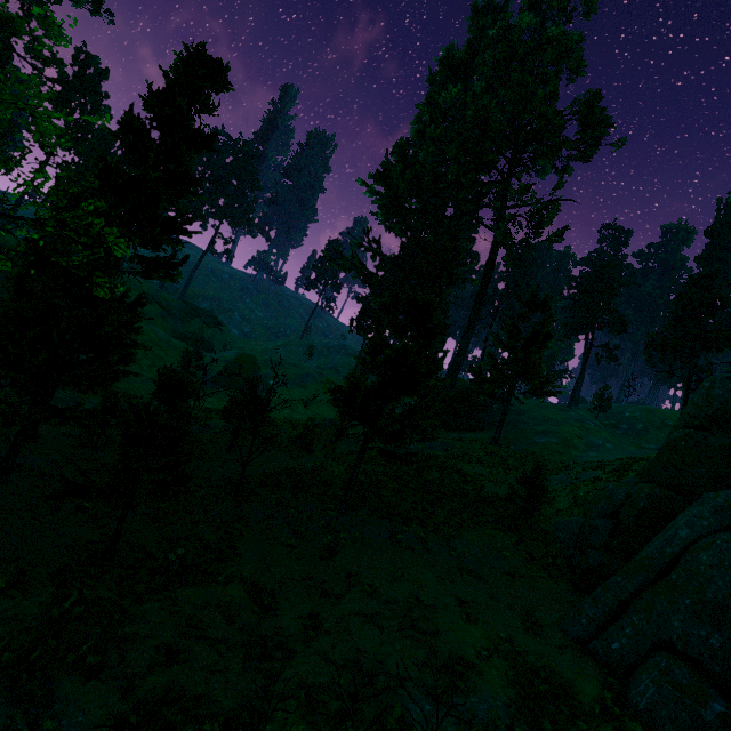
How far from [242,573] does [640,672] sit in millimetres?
11964

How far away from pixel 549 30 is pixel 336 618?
59887 millimetres

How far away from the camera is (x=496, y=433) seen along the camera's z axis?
36.4m

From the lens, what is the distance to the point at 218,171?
240 ft

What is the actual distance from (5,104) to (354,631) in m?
17.5

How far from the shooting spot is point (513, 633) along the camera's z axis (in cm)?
1149

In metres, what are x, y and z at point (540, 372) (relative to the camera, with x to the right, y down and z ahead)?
(15.87, 0.67, 33.09)

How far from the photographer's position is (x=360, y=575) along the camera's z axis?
13.0 m

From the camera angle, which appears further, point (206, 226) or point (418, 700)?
point (206, 226)

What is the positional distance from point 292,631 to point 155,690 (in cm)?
370

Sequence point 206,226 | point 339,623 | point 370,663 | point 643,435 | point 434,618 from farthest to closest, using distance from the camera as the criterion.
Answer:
point 206,226 > point 643,435 > point 434,618 > point 339,623 > point 370,663

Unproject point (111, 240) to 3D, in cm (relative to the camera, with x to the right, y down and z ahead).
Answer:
(-890, -438, 1280)

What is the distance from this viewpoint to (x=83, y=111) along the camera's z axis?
5462cm

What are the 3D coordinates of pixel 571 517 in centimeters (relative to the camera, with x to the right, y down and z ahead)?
(1183, 875, 2097)

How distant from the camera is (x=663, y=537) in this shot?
1275cm

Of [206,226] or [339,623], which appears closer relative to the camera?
[339,623]

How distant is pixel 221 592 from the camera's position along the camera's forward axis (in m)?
11.4

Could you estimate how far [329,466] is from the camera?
2747 centimetres

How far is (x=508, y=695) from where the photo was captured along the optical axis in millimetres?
9219

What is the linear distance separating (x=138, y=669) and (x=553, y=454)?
3716 cm

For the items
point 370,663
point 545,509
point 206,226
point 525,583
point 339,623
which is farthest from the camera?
point 206,226

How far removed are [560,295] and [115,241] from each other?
75484 millimetres

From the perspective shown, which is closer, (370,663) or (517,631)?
(370,663)
